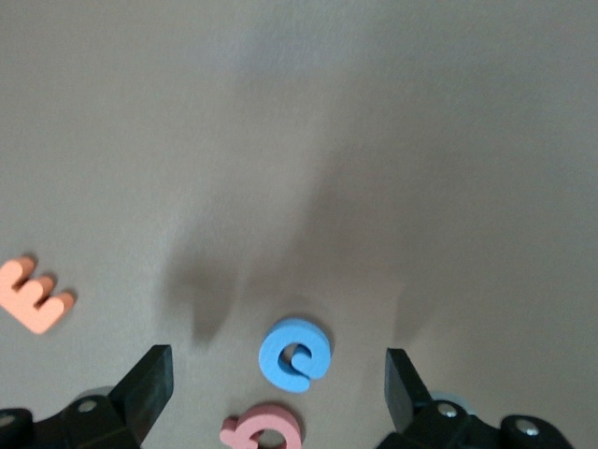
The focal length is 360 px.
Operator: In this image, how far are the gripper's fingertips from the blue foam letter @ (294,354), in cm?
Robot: 0.9 cm.
